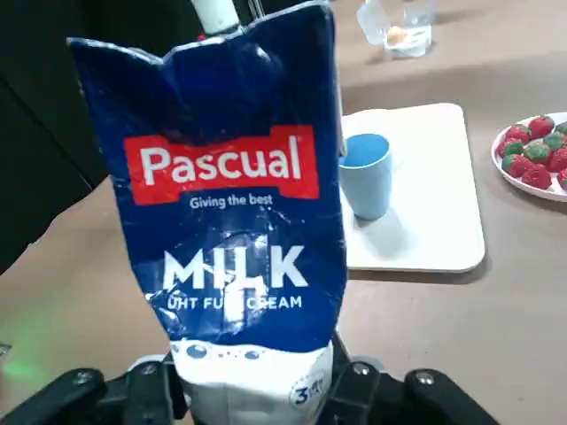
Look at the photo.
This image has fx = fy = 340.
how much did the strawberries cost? can't tell from the photo
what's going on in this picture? a gripper is holding a blue and white pascual milk package above a table with a blue cup, a white tray and a plate of strawberries.
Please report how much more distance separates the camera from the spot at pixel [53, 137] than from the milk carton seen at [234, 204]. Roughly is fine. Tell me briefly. It's 69 centimeters deeper.
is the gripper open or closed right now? it's closed around the package it's holding.
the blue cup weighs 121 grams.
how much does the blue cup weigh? the blue cup weighs 121 grams.
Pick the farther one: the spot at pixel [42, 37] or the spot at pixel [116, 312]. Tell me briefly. I'd go with the spot at pixel [42, 37].
